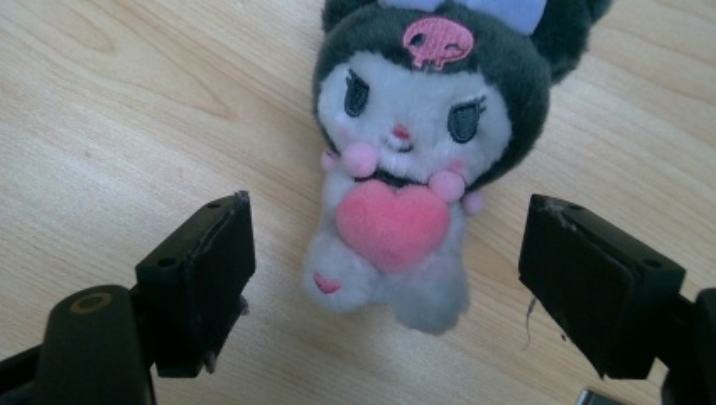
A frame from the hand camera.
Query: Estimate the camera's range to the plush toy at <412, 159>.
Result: It's about 10.2cm away.
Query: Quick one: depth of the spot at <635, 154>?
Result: The camera is 15.5cm from the spot at <635, 154>.
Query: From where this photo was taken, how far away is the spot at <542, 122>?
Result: Looks like 10.4cm.
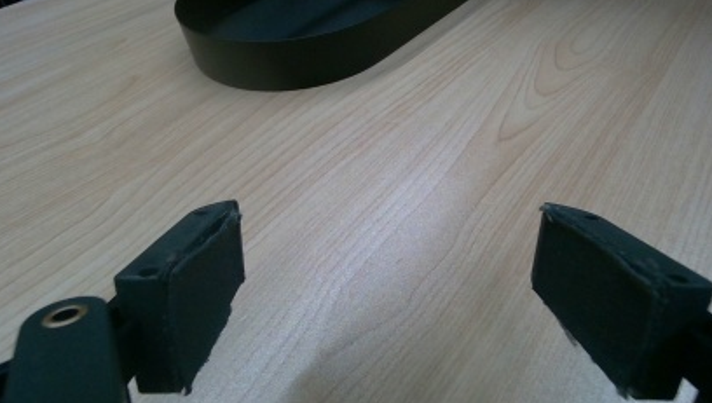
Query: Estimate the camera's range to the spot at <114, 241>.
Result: It's about 15.9cm away.
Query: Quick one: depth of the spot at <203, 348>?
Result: The camera is 7.7cm from the spot at <203, 348>.
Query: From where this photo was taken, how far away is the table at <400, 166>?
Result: Looks like 17.8cm.
